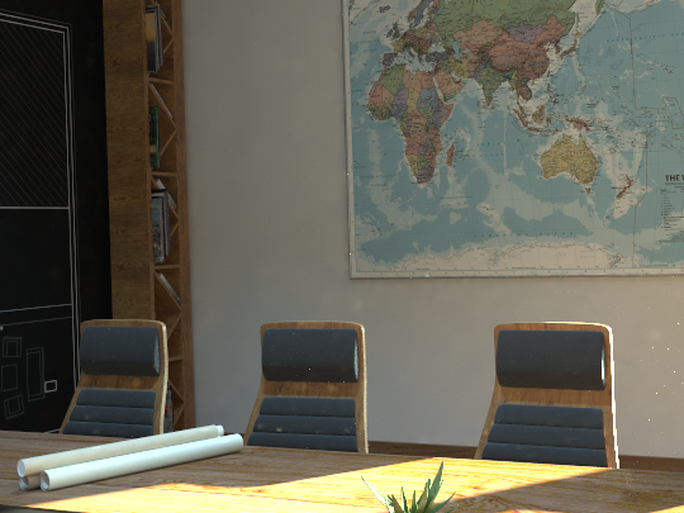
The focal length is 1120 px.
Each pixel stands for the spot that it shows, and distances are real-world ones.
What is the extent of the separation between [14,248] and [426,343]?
2.58 metres

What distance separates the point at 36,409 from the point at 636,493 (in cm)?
533

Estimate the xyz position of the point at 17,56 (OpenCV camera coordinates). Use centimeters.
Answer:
(-199, -124, 713)

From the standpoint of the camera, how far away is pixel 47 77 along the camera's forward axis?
7350 millimetres

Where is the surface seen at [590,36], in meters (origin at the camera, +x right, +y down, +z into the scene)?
(1.43, -1.27, 6.34)

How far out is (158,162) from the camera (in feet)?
24.3

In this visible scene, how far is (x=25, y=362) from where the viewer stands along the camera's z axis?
23.5 feet

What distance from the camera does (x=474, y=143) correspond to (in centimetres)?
672

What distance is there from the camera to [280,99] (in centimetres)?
742

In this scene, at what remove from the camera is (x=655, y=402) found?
246 inches

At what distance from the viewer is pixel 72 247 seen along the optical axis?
7.53 metres

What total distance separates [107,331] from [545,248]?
3.01m

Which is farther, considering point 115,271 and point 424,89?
point 115,271

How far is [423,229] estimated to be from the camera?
6914 mm

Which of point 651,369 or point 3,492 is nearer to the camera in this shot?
point 3,492

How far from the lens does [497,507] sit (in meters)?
2.53

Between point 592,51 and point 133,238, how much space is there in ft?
10.5

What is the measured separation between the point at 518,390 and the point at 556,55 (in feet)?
11.0

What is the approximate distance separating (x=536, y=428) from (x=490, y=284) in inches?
128

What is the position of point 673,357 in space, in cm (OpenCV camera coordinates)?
(186, 57, 618)

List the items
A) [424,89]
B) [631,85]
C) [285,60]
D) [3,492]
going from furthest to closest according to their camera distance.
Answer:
[285,60] → [424,89] → [631,85] → [3,492]

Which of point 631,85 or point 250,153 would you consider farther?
point 250,153

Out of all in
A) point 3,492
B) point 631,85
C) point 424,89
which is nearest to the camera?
point 3,492
